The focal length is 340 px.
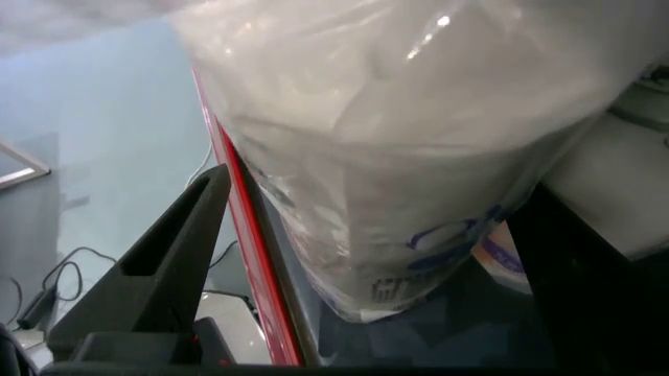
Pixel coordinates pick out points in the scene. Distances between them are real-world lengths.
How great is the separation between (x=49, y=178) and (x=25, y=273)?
370 millimetres

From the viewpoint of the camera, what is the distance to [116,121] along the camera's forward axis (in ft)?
4.600

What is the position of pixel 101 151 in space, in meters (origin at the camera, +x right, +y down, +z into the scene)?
(-0.918, -0.141, 1.352)

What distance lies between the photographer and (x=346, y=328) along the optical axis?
18.7 cm

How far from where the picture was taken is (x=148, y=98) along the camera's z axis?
1428mm

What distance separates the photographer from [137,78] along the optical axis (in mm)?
1482

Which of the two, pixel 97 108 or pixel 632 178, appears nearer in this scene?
pixel 632 178

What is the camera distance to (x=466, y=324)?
6.94 inches

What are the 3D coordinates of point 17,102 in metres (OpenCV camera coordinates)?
(-1.418, -0.380, 1.528)

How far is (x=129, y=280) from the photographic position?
0.075 meters

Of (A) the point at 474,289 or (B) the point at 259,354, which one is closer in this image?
(A) the point at 474,289

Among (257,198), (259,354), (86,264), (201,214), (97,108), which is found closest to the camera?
(201,214)

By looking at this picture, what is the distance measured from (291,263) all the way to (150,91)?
1519mm

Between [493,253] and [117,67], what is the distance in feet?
5.945

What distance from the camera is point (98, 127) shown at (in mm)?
1403

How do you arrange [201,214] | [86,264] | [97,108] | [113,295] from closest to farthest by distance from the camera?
1. [113,295]
2. [201,214]
3. [86,264]
4. [97,108]

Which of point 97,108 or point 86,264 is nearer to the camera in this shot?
point 86,264

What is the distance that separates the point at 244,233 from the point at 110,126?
147.4 centimetres

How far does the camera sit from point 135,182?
50.20 inches

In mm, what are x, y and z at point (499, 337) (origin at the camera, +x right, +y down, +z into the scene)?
(84, 76, 172)

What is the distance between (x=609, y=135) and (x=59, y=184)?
167.7 cm

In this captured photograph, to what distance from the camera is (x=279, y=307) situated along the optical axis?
0.633 feet

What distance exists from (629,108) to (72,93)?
1.918m
